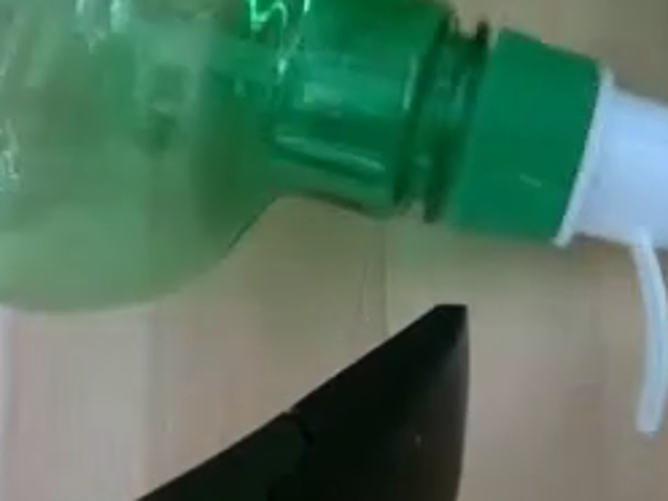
Please compute the straight-line distance between the point at x=577, y=6 and the point at x=405, y=402. Give it in millimeters. No need to be exact. roughly 101 millimeters
The point at x=33, y=141 is how far from the camera? Give it in millimeters. No need to be exact. roughly 116 millimeters
distance from camera to the point at x=359, y=98? Give it in millimeters. No need to be exact. roughly 116 millimeters
nearer the camera? the point at x=513, y=496 or the point at x=243, y=273 the point at x=513, y=496
Am I right that the point at x=405, y=402 is closer to the camera than the point at x=211, y=340, or not? Reply YES or NO. YES
How far away does the point at x=577, y=6 sit from the point where this was shot? Give it in millimeters. No need to be exact. roughly 151 millimeters
